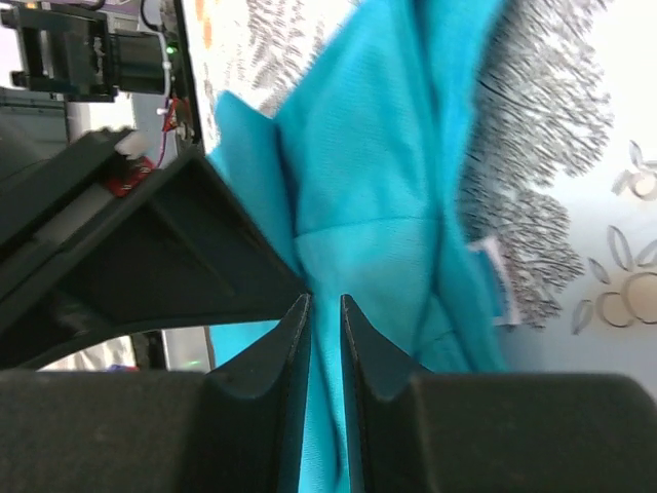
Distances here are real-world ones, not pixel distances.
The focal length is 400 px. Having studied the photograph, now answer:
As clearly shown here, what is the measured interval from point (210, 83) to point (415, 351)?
30.5 centimetres

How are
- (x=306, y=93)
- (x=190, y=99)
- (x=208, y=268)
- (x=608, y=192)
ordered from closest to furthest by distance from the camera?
(x=608, y=192) → (x=208, y=268) → (x=306, y=93) → (x=190, y=99)

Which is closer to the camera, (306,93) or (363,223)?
(363,223)

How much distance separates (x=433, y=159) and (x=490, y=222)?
0.026 metres

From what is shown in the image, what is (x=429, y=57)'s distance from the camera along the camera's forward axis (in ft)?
0.402

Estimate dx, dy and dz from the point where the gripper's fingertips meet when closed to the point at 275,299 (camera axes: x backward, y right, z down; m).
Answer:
(-0.012, -0.020, 0.000)

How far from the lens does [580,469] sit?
2.9 cm

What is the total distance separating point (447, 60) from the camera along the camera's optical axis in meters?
0.115

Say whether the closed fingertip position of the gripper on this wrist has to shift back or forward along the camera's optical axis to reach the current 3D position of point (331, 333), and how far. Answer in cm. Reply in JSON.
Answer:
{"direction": "forward", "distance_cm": 3.7}

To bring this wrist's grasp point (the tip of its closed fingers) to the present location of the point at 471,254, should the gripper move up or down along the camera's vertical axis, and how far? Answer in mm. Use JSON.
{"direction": "up", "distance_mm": 18}

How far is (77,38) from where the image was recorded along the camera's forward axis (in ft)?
1.182

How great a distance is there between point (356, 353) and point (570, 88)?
81mm

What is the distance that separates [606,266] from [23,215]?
0.154 m

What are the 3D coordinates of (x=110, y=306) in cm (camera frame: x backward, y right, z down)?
(-12.7, -6.9, 1.8)

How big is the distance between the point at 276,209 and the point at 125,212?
0.083 meters

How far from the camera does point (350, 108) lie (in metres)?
0.145

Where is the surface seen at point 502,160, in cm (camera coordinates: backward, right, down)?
(-11.3, 4.9, -2.5)

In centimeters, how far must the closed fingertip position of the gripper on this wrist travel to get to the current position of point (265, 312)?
2.6

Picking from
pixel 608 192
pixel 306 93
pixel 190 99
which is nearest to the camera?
pixel 608 192

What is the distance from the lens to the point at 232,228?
154 mm

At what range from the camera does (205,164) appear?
0.447 ft

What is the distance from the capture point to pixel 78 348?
4.51 inches

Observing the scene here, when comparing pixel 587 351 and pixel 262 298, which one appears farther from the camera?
pixel 262 298

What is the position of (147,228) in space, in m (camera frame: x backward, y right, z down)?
(-0.136, -0.062, -0.008)

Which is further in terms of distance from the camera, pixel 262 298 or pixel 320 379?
pixel 320 379

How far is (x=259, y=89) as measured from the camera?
0.848 ft

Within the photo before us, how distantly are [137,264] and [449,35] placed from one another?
0.392ft
